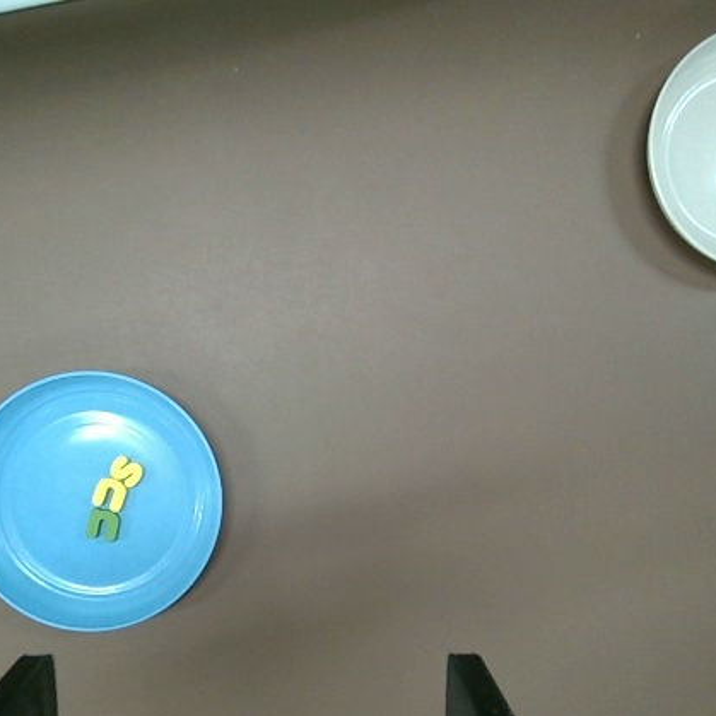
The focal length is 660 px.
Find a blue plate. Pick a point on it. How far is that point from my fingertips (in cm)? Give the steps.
Where the fingertips would meet: pixel (254, 668), depth: about 16.4 cm
Blue plate: pixel (91, 486), depth: about 51.5 cm
Ahead = object depth - fingertip depth = 51.5 - 16.4 = 35.1 cm
Right of the fingertips: about -14.9 cm
Down from the fingertips: about -0.9 cm
Straight-line distance = sqrt(ahead^2 + right^2 + down^2) = sqrt(35.1^2 + (-14.9)^2 + (-0.9)^2) = 38.1 cm
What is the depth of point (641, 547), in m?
0.546
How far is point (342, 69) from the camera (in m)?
0.524
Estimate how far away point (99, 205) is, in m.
0.518
